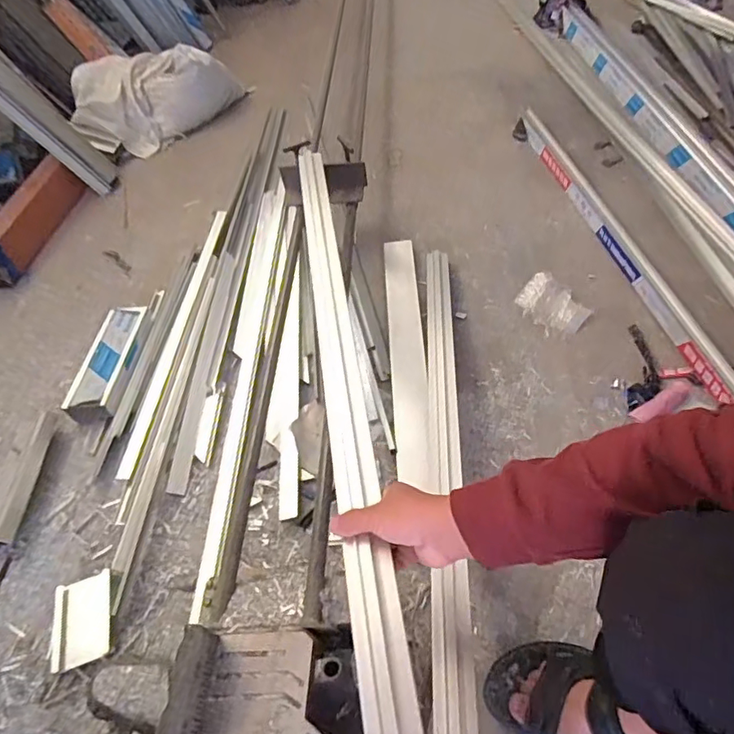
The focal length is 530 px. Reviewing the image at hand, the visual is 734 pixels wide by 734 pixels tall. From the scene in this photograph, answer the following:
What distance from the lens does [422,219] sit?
1.218 metres

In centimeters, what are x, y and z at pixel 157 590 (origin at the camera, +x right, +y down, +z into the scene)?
(-28.8, 31.3, 79.1)

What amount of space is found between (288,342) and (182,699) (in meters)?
0.614

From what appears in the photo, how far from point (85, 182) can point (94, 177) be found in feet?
0.085

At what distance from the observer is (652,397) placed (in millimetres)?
831

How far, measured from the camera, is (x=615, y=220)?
1097mm

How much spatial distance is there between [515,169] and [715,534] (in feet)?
3.747

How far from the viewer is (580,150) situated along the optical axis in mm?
1318

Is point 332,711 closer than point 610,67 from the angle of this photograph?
Yes

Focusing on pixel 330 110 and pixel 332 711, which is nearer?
pixel 332 711

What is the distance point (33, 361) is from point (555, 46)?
1.774 meters

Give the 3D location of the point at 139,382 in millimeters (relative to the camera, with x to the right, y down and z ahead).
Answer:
(-398, 28, 1013)

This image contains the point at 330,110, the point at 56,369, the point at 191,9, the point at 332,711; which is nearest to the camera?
the point at 332,711

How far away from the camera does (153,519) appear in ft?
2.831

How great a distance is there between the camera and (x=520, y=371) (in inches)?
36.50

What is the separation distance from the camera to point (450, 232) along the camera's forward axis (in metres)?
1.193

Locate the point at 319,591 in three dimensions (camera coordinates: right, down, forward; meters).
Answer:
(-0.052, 0.267, 0.644)

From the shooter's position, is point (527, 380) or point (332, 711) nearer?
point (332, 711)

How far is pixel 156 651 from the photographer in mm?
739

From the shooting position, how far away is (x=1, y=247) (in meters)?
1.262

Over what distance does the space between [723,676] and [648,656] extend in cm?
4.0

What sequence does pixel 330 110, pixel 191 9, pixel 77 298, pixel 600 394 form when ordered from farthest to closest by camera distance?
pixel 191 9, pixel 330 110, pixel 77 298, pixel 600 394

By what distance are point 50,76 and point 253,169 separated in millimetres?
637
